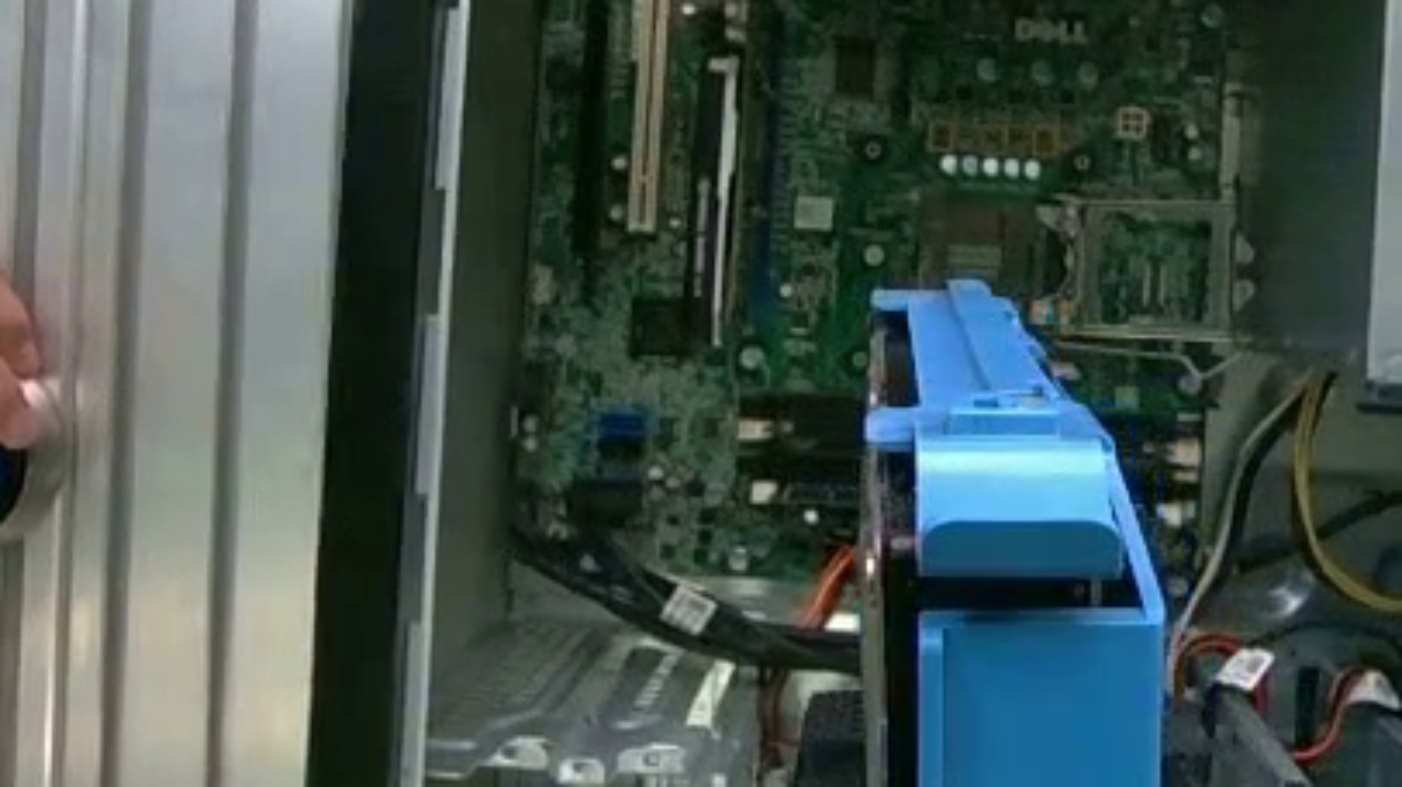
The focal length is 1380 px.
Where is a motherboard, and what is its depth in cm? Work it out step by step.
Location: (795, 119)
Edge pixels: (534, 223), (1237, 266)
Size in the image = sqrt((1237 - 534)^2 + (266 - 223)^2) = 704 px
Real size ≈ 24.6 cm
Distance = focal length * real size / size in the image = 1380 * 24.6 / 704 = 48.2 cm
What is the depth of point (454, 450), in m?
0.417
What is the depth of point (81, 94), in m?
0.510
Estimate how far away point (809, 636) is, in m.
0.434
